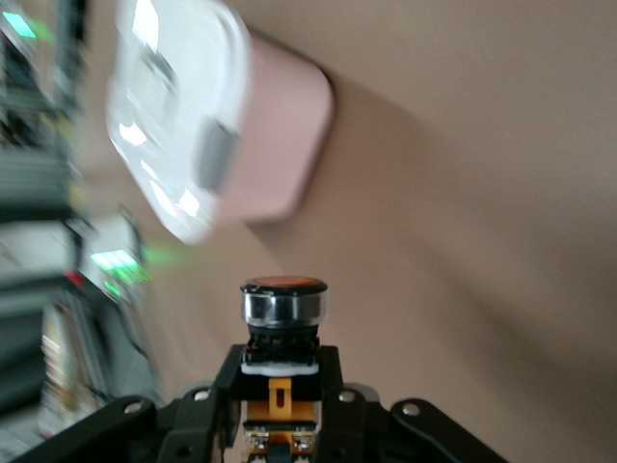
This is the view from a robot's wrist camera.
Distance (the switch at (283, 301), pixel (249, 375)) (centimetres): 2.9
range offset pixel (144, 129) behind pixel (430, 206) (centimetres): 10.0
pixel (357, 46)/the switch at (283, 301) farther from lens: pixel (357, 46)
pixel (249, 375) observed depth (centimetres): 13.4
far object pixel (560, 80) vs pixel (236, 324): pixel (236, 324)
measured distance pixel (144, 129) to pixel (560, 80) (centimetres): 42.5
